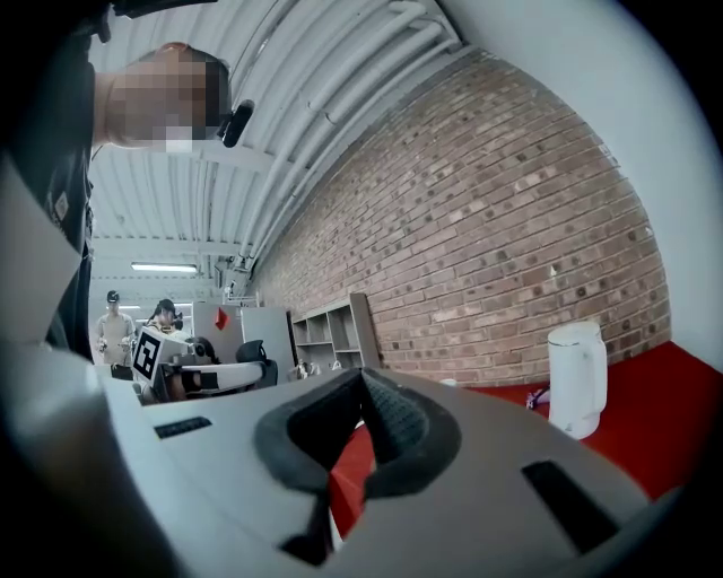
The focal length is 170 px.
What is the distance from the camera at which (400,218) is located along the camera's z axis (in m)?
0.879

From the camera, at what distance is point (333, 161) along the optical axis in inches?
51.19

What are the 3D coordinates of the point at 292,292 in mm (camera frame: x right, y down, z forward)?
(-776, 74, 1817)

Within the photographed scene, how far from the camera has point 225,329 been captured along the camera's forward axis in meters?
1.217

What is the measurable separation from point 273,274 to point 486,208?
7.973ft

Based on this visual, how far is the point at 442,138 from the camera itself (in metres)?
0.672

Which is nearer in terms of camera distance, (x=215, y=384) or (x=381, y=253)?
(x=215, y=384)

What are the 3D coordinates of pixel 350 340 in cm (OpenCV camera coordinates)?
(-7.7, 36.9, 113.5)

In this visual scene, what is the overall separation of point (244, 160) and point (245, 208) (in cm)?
83.5

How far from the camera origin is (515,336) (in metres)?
0.516

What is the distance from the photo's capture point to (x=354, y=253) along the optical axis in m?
1.127

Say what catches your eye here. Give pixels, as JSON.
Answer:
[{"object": "handle", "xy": [599, 385]}]

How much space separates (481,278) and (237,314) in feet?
6.135

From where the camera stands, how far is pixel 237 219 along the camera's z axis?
2001 millimetres

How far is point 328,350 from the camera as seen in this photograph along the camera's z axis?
1.308 metres

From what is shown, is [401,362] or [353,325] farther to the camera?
[353,325]

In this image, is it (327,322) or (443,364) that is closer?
(443,364)

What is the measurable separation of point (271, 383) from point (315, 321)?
0.571 m
